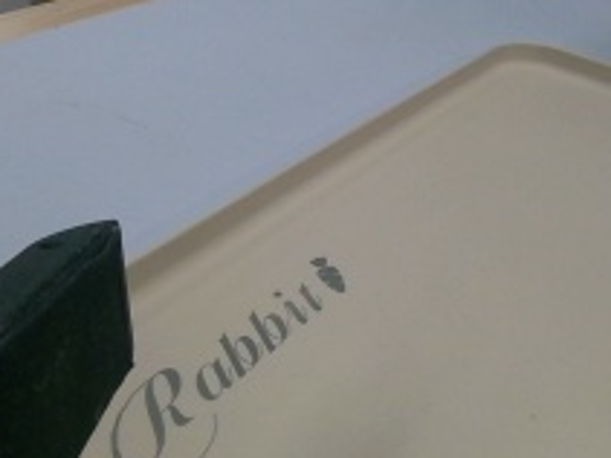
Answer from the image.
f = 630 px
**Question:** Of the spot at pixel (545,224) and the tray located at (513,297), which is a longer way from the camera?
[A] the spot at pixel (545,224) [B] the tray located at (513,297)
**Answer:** A

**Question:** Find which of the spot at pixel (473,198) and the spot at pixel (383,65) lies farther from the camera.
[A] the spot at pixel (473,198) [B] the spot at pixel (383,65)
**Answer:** B

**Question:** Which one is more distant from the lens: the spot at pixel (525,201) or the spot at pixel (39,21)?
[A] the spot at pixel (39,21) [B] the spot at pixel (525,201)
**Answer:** A

